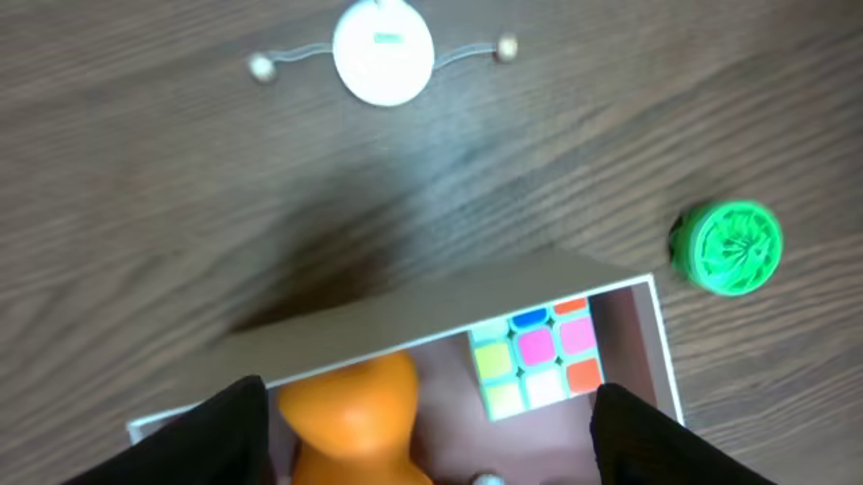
1. What is the remaining forward travel for the fingers to reach the orange toy? [centimeters]
About 6.5 cm.
2. sideways offset the orange toy vs gripper
[centimeters]
3.5 cm to the left.
